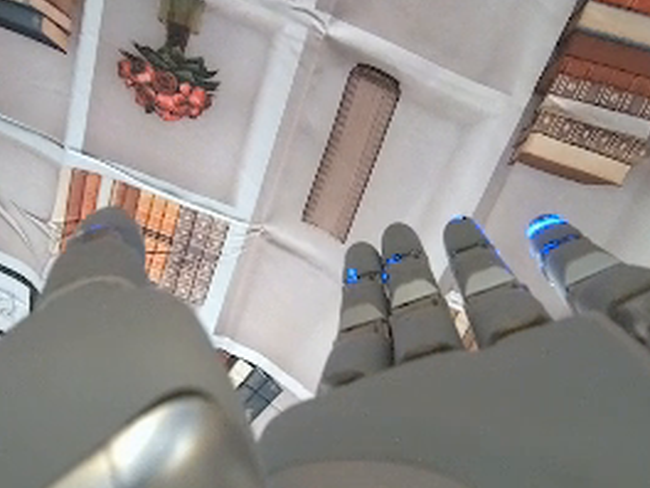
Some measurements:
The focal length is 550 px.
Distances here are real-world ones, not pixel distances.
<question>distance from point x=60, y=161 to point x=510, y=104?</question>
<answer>I'd say 0.445 m.</answer>
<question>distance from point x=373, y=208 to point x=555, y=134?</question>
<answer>I'd say 0.180 m.</answer>
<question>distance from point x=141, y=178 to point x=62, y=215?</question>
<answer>I'd say 0.101 m.</answer>
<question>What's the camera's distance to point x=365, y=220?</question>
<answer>Estimated at 0.574 m.</answer>
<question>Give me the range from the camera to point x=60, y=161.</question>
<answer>I'd estimate 0.548 m.</answer>
